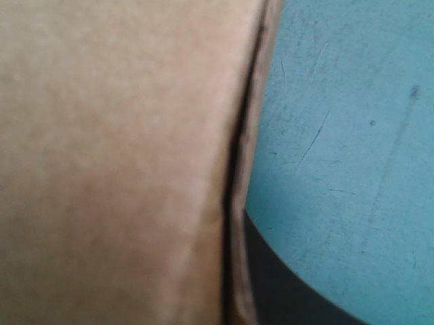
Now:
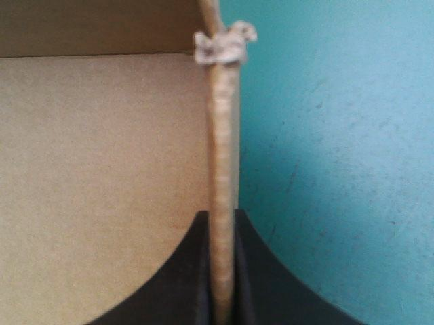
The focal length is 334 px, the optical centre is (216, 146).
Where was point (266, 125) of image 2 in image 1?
out of view
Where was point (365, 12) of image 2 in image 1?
out of view
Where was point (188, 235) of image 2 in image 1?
on the gripper
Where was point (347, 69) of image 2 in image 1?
out of view
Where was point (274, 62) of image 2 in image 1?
out of view
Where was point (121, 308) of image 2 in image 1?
on the gripper
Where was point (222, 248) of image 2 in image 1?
moved
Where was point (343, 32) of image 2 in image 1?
out of view
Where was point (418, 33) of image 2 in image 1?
out of view
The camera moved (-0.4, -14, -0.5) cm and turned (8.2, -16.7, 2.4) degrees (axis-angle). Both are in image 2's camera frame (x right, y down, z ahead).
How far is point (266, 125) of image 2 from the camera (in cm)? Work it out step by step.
Match in image 1: out of view, so can't triangulate
Depth ≈ 29.7 cm
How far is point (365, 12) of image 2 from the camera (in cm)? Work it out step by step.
Match in image 1: out of view, so can't triangulate
Depth ≈ 28.3 cm
